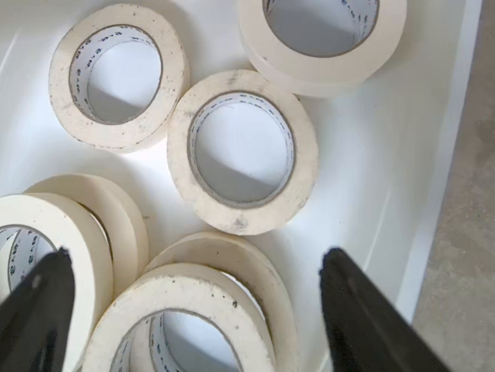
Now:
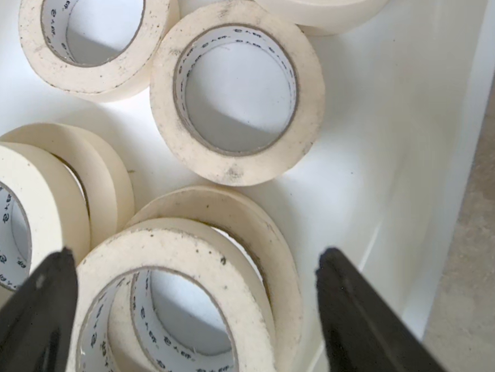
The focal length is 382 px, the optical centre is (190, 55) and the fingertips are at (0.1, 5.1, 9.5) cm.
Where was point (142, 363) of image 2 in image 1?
out of view
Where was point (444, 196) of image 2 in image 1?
[415, 251]
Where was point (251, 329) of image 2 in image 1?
[259, 363]
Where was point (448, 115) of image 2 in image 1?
[419, 176]
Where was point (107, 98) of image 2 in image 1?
[126, 151]
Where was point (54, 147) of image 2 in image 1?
[81, 197]
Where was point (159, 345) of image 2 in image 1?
out of view
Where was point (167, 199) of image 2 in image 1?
[181, 246]
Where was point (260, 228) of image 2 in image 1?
[263, 273]
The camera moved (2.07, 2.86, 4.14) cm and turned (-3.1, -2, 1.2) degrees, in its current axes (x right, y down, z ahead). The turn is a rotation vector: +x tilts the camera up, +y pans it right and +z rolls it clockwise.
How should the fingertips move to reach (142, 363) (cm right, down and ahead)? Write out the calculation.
Same point in image 1: out of view, so can't triangulate
Depth ≈ 21.7 cm
Right of the camera ≈ -2.7 cm
Down from the camera ≈ 16.3 cm
From the fingertips = (right, down, depth) - fingertips = (-2.7, 16.3, 21.7) - (0.1, 5.1, 9.5) = (-2.8, 11.2, 12.2) cm
Would closing now pinch that exact spot? no
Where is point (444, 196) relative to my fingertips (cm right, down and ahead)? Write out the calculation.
Same point in image 1: (415, 251)
Lens distortion: small, but non-square pixels can throw off triangulation
Depth ≈ 16.6 cm
Right of the camera ≈ 11.1 cm
Down from the camera ≈ 5.7 cm
From the fingertips = (right, down, depth) - fingertips = (11.1, 5.7, 16.6) - (0.1, 5.1, 9.5) = (11.0, 0.6, 7.1) cm
Would closing now pinch that exact spot? no
